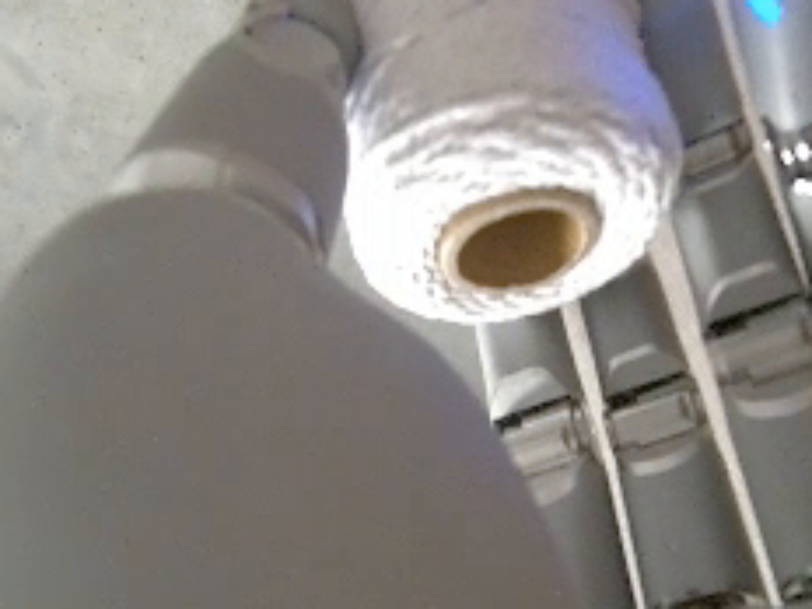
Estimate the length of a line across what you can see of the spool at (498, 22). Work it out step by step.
Real size ≈ 4.1 cm
Edge pixels: (361, 44), (634, 1)
Size in the image = √((634 - 361)² + (44 - 1)²) = 276 px
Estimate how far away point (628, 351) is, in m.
0.135
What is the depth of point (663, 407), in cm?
13.1
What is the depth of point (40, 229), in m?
1.050
